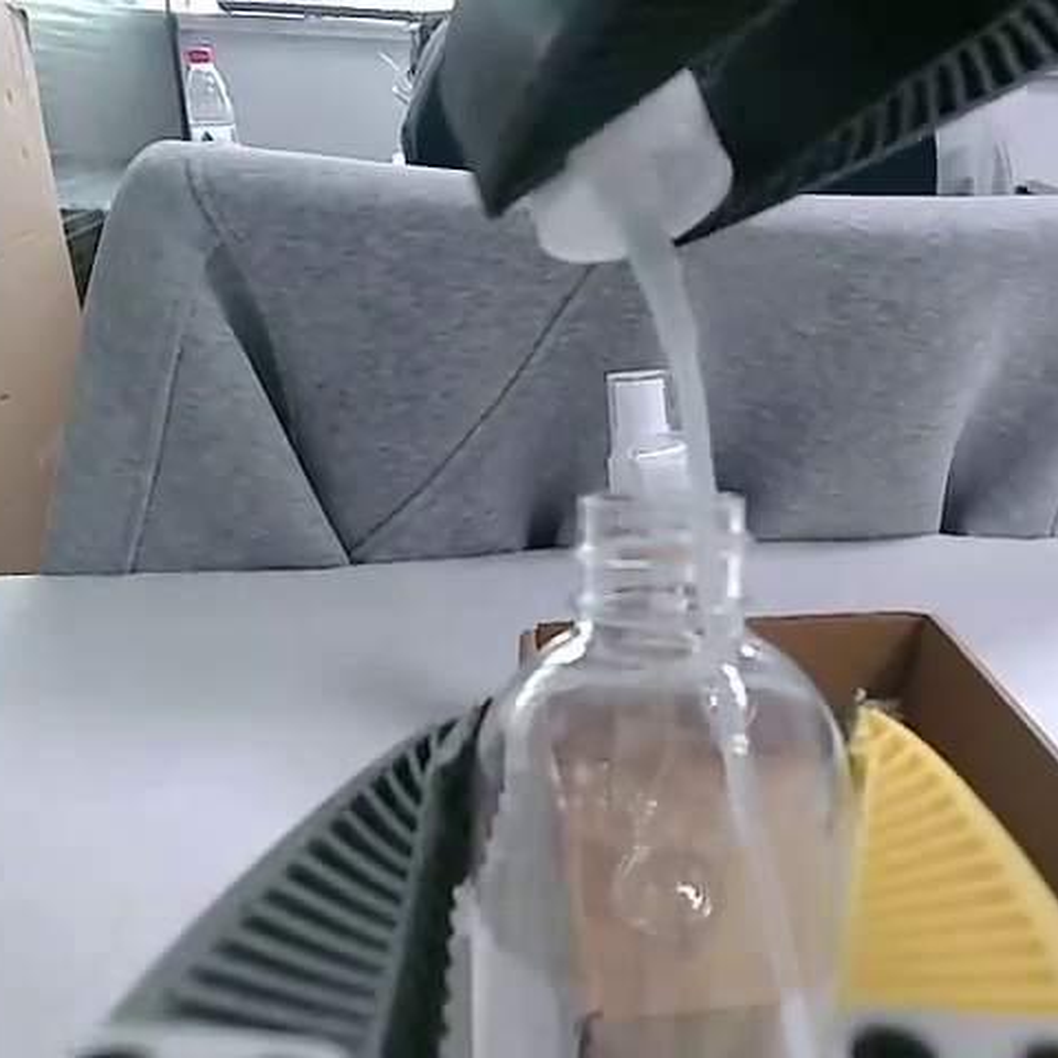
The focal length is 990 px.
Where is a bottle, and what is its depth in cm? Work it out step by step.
Pixel: (627, 909)
Edge pixels: (479, 775), (845, 775)
Span in the image = 845 - 479 = 366 px
True span ~ 4.0 cm
Depth = focal length * true span / span in the image = 990 * 4.0 / 366 = 10.8 cm
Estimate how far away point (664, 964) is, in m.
0.099
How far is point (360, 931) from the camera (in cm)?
8.6
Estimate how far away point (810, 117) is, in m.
0.130
